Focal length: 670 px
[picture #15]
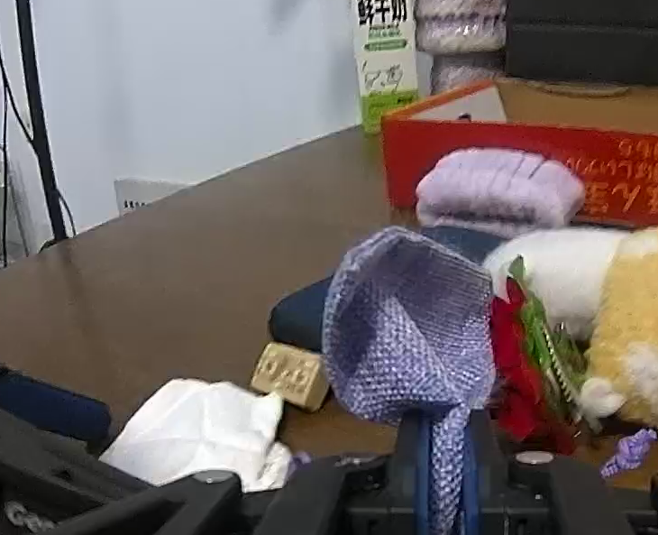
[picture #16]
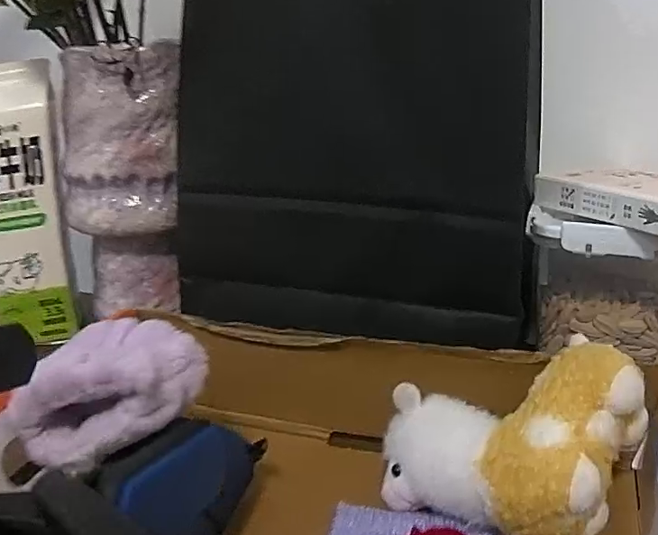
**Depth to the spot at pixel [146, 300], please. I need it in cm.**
53.6

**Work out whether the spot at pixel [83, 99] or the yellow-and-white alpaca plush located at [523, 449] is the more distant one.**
spot at pixel [83, 99]

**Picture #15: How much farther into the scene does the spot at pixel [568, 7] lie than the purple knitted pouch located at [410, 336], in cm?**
51.8

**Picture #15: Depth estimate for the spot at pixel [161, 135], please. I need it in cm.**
132.3

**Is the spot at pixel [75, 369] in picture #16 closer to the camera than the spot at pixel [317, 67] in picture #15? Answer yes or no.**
Yes

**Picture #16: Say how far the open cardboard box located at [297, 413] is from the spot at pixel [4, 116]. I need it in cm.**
32.8

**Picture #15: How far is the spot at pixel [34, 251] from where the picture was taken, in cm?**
185.6

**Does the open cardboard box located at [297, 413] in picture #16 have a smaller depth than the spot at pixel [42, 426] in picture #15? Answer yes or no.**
No

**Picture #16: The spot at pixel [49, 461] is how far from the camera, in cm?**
30.0

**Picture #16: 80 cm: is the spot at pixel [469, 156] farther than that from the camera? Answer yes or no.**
No

